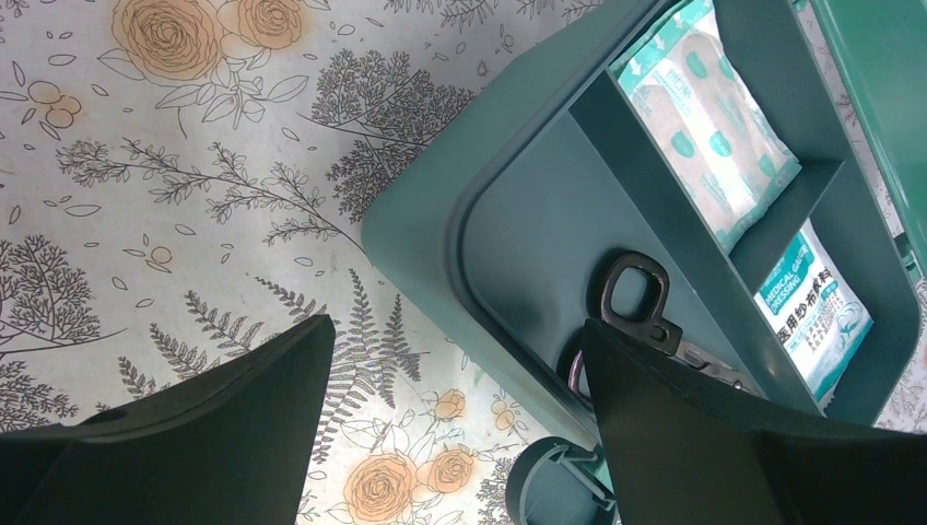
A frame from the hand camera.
Q1. How far must you still advance to be level with the white gauze dressing packet at pixel (812, 308)?
A1. Roughly 4 centimetres ahead of the tips.

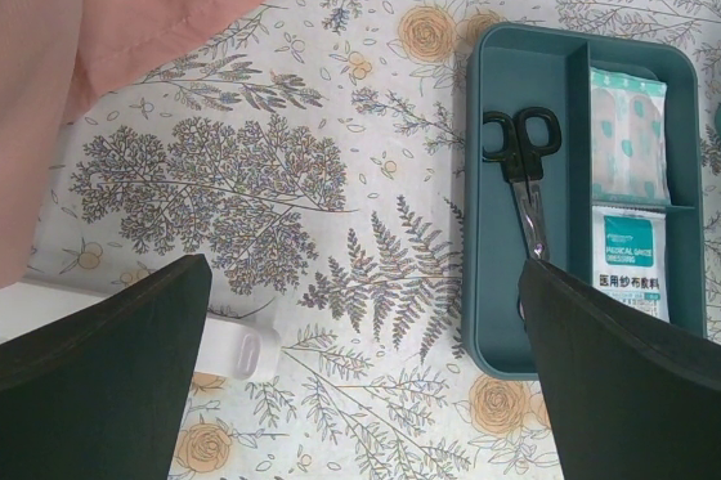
Q2. How far must you still advance to be level with the tray at pixel (529, 64)?
A2. Roughly 23 centimetres ahead of the tips.

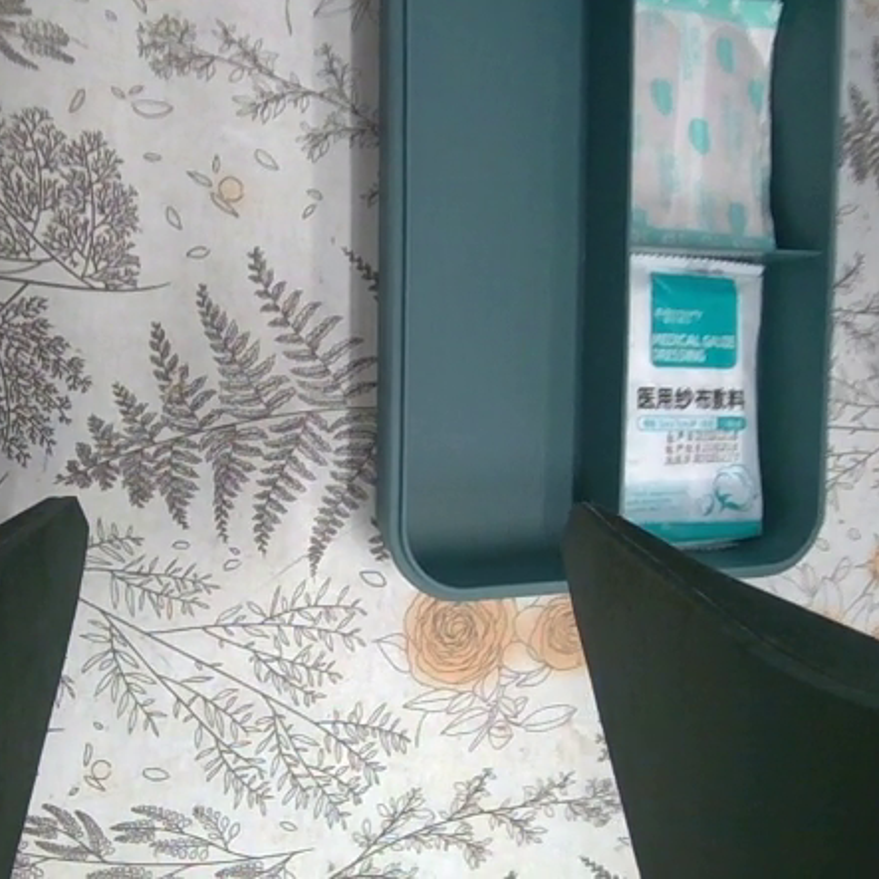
Q3. How far must you still advance to be level with the tray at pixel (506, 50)?
A3. Roughly 19 centimetres ahead of the tips.

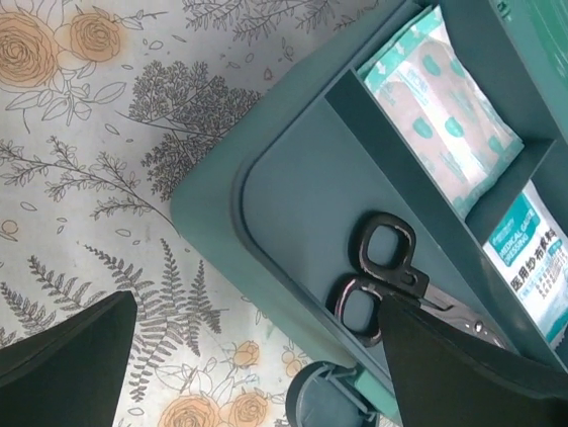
Q4. How far must you still advance to be level with the medicine kit?
A4. Roughly 5 centimetres ahead of the tips.

